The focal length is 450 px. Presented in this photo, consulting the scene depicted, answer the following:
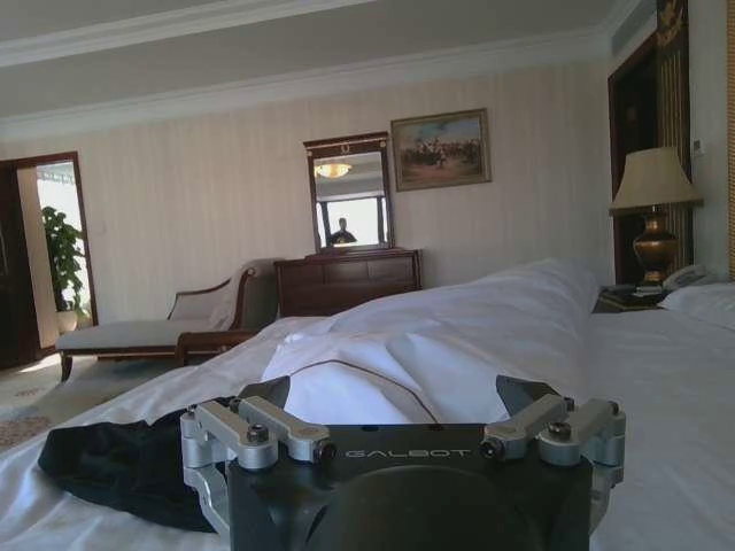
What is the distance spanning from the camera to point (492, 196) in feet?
12.271

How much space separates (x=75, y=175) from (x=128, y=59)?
161.3cm

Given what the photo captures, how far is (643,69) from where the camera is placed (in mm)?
3022

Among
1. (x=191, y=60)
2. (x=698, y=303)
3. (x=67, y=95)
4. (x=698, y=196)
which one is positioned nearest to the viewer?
(x=698, y=303)

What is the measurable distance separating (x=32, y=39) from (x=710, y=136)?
428.7 centimetres

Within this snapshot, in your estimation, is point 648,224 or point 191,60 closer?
point 648,224

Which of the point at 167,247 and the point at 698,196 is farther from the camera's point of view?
the point at 167,247

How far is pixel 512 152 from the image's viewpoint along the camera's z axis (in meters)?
3.681

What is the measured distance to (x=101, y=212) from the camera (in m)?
4.360

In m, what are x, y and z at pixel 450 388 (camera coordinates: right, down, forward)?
(0.088, 0.115, 0.487)

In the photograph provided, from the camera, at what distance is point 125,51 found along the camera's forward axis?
125.98 inches

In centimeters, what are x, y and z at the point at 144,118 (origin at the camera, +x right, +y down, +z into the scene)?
(-210.3, -152.5, 419.9)

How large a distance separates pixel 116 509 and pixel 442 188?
352.1 centimetres

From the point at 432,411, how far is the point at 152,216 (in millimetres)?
4431

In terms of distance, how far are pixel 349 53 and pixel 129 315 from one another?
10.434 ft

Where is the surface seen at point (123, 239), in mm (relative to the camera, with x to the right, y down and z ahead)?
(-2373, -411, 4347)

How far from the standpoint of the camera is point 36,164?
444.7 centimetres

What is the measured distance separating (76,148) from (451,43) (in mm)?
3624

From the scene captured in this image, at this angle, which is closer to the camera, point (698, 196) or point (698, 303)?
point (698, 303)

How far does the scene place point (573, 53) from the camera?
353.3 cm

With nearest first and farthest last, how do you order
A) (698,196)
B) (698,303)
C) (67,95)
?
(698,303) < (698,196) < (67,95)

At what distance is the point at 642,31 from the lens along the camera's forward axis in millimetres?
2883

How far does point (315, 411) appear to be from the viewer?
0.447m
